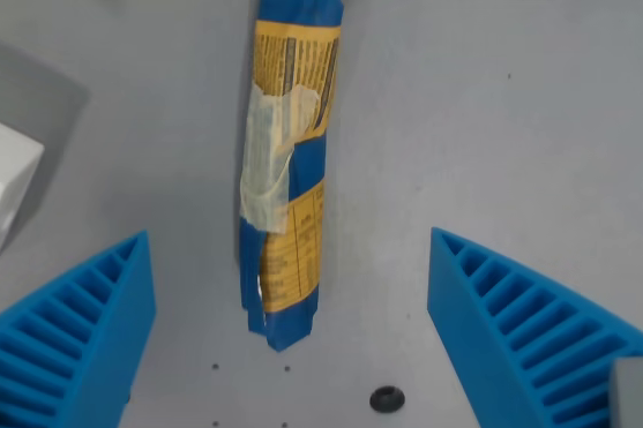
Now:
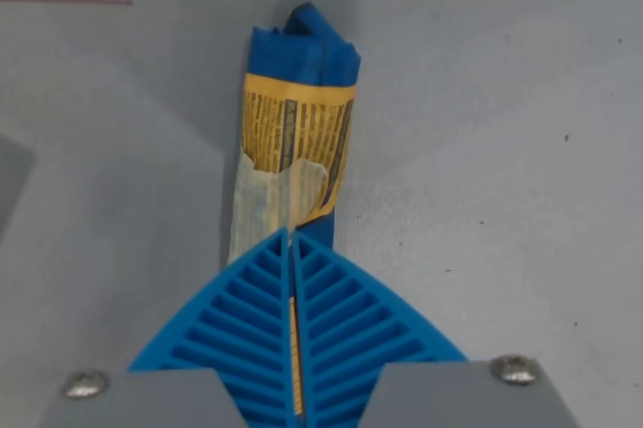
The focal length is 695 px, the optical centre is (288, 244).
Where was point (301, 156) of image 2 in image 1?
[299, 83]
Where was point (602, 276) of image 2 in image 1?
[542, 191]
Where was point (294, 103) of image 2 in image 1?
[294, 40]
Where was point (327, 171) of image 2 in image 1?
[319, 96]
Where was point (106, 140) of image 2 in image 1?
[145, 77]
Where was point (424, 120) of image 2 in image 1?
[397, 61]
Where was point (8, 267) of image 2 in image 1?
[65, 184]
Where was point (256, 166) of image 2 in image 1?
[265, 92]
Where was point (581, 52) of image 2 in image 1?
[519, 5]
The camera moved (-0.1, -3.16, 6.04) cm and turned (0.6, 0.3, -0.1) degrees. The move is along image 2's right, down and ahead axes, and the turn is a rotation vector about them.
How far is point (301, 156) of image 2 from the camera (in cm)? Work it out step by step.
Same point in image 1: (299, 83)
Lens distortion: small
Without the rotation = (299, 83) rotated by (-0.6, -0.3, 0.1) degrees = (296, 91)
Disparity in y = 91 - 156 = -65 px
Pixels from centre = 91 - 244 = -153 px
Depth = (focal length · move down - pixels from centre · move ahead) / disparity = (695 · (-3.16) - (-153) · 6.04) / (-65) = (-2196.2 - (-924.12)) / (-65) = -1272.08 / (-65) = 19.6 cm
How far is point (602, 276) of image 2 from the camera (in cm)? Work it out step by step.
Same point in image 1: (542, 191)
Lens distortion: small
Without the rotation = (542, 191) rotated by (-0.6, -0.3, 0.1) degrees = (538, 199)
Disparity in y = 199 - 276 = -77 px
Pixels from centre = 199 - 244 = -45 px
Depth = (focal length · move down - pixels from centre · move ahead) / disparity = (695 · (-3.16) - (-45) · 6.04) / (-77) = (-2196.2 - (-271.8)) / (-77) = -1924.4 / (-77) = 25.0 cm
